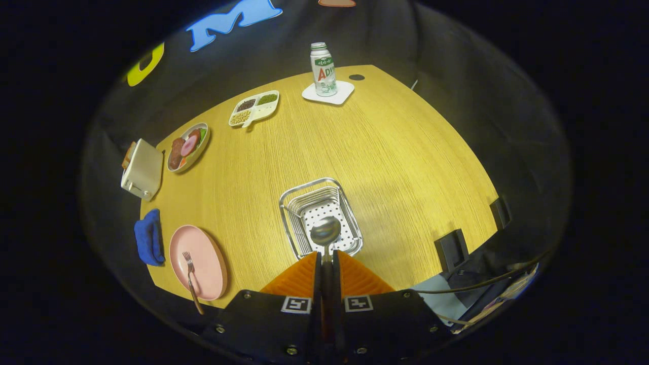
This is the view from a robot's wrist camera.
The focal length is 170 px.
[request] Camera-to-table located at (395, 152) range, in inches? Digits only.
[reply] 12.7
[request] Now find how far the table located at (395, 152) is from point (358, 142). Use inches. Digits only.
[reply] 3.3
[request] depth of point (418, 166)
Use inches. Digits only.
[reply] 12.0
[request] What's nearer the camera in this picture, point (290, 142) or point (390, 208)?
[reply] point (390, 208)
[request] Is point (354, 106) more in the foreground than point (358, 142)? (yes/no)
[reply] No
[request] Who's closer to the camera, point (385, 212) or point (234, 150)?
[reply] point (385, 212)
